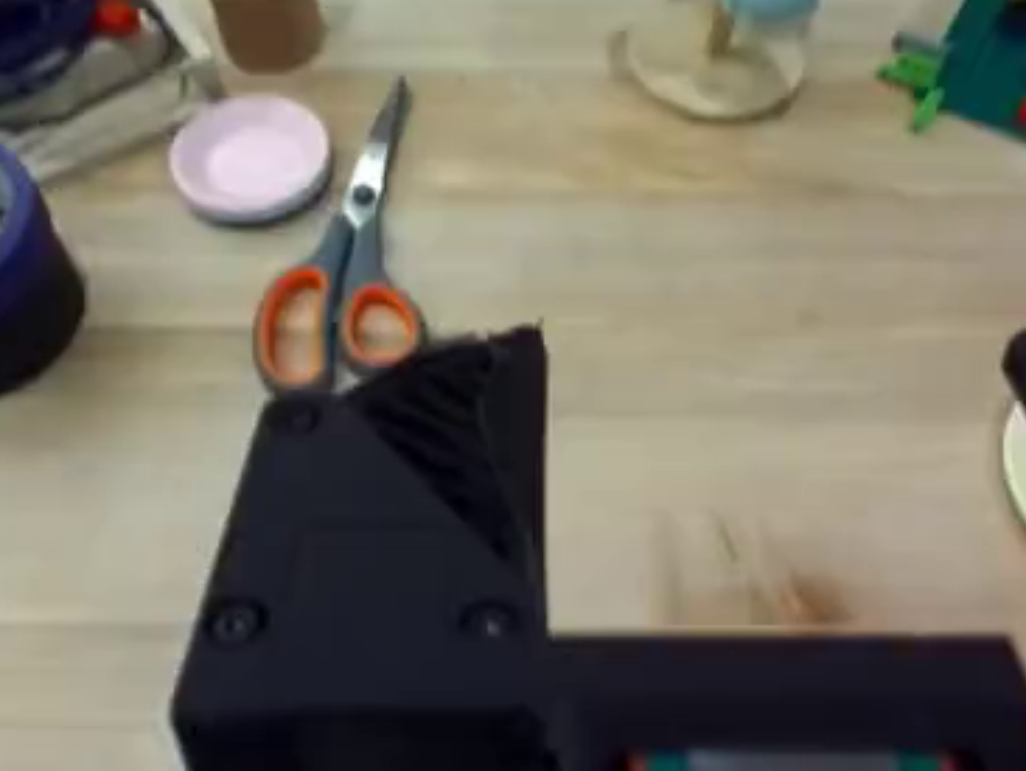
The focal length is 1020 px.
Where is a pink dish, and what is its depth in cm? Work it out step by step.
Location: (250, 155)
Edge pixels: (169, 161), (329, 161)
Size in pixels = 329 − 169 = 160 px
Actual size ≈ 8.1 cm
Depth = focal length × actual size / size in pixels = 1020 × 8.1 / 160 = 51.6 cm
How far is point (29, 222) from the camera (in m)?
0.42
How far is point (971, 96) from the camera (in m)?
0.58
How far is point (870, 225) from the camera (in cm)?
52.3
